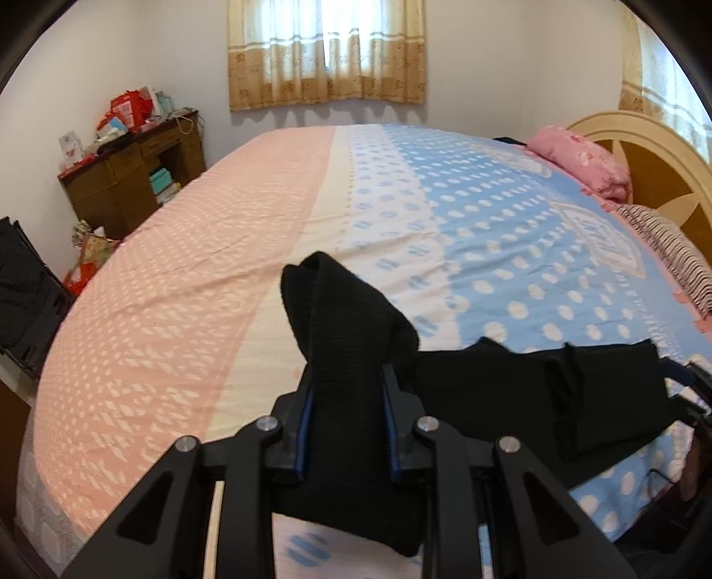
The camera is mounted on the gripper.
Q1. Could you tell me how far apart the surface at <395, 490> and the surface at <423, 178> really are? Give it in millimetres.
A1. roughly 664 millimetres

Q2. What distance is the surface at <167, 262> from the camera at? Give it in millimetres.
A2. Maybe 352 millimetres.

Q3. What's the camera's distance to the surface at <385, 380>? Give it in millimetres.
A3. Maybe 103 millimetres.

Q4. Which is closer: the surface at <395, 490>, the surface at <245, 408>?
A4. The surface at <395, 490> is closer.

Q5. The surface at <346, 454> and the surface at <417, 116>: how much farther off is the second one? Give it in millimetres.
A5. It's 1696 millimetres deeper.

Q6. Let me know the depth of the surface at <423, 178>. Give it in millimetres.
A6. Looks like 600 millimetres.

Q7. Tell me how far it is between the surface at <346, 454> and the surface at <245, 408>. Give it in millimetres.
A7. It's about 161 millimetres.

